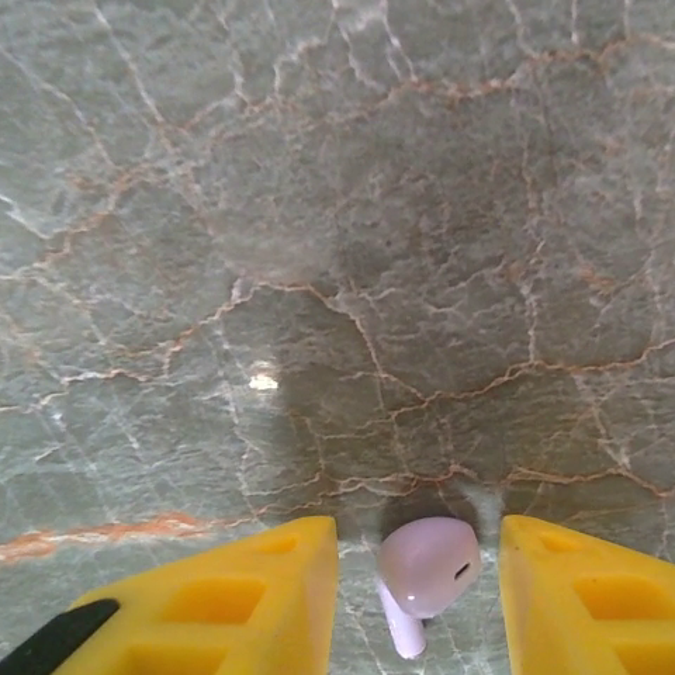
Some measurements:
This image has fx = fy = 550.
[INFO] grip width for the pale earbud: 1.4 cm
